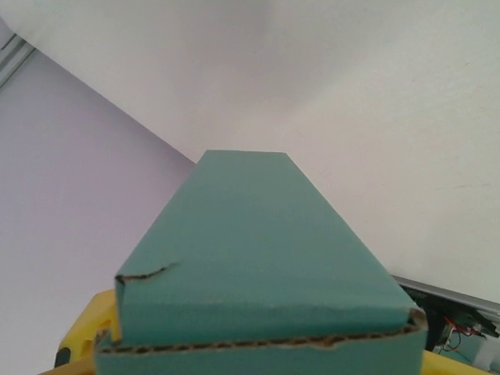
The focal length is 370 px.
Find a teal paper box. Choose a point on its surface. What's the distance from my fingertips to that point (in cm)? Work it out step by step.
Where the fingertips would meet: at (270, 352), depth: about 9.4 cm
Teal paper box: at (267, 328), depth: about 4.7 cm
Forward = object depth - fingertip depth = 4.7 - 9.4 = -4.7 cm
Right of the fingertips: about -0.1 cm
Down from the fingertips: about -2.1 cm
Straight-line distance = sqrt(forward^2 + right^2 + down^2) = sqrt((-4.7)^2 + (-0.1)^2 + (-2.1)^2) = 5.1 cm
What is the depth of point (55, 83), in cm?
67.8
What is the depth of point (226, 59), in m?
0.27
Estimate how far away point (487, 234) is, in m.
0.27
